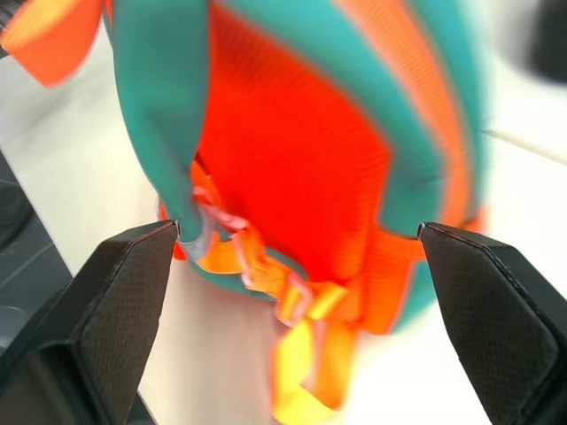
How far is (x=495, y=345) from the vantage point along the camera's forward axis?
0.067 meters

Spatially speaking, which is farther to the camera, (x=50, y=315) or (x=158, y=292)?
(x=158, y=292)

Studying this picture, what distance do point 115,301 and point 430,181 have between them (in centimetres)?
9.2

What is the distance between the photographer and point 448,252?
0.287 feet

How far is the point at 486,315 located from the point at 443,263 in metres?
0.022

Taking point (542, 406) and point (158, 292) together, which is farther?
point (158, 292)

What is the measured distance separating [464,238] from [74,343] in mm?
82

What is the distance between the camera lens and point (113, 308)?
0.064 meters

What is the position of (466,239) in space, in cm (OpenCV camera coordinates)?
(4.4, 0.6, 8.1)

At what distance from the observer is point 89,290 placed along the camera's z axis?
62 millimetres

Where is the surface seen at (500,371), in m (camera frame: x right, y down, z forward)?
(0.042, 0.030, 0.065)

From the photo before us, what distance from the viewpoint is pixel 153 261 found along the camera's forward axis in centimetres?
8.5

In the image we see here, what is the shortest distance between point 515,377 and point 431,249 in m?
0.041

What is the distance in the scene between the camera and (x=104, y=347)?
0.199 feet

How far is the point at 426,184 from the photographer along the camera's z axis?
4.31 inches

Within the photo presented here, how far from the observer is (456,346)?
8.4cm

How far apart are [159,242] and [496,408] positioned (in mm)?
82

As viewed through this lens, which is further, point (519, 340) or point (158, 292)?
point (158, 292)

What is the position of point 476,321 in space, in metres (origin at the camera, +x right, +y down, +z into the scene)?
(0.042, 0.023, 0.073)

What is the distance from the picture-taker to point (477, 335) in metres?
0.073
